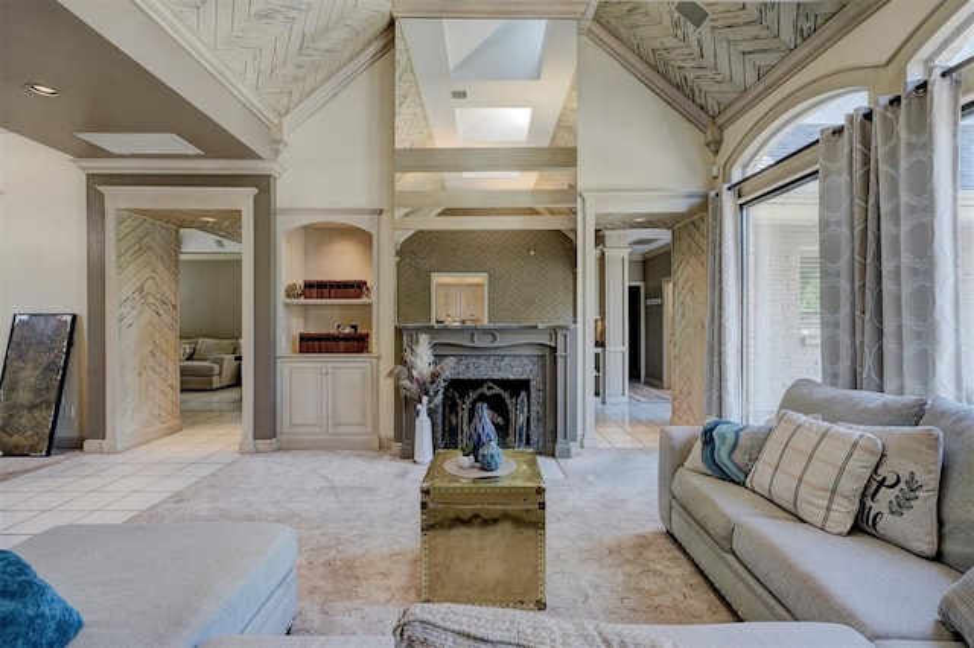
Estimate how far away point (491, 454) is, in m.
2.268
